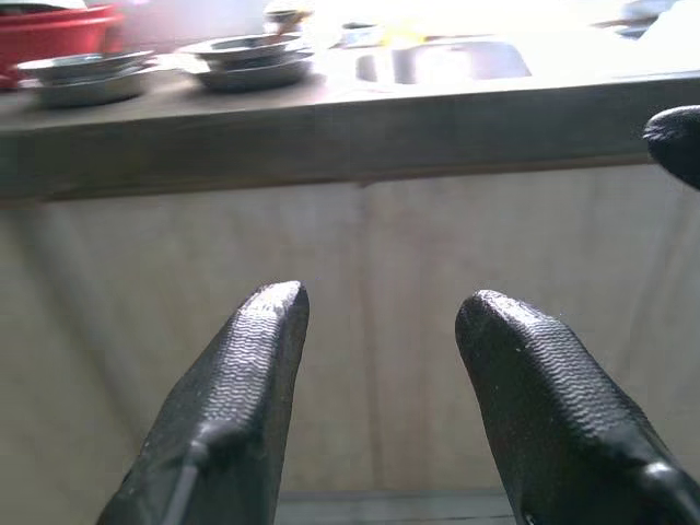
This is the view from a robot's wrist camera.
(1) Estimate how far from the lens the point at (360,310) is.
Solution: The camera is 61.7 cm from the point at (360,310).
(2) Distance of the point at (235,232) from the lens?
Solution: Depth: 55.0 cm.
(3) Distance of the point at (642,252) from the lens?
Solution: 55.5 cm or so.
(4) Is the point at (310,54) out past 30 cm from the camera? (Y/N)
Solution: Y.
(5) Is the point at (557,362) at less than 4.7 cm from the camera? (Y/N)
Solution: N.
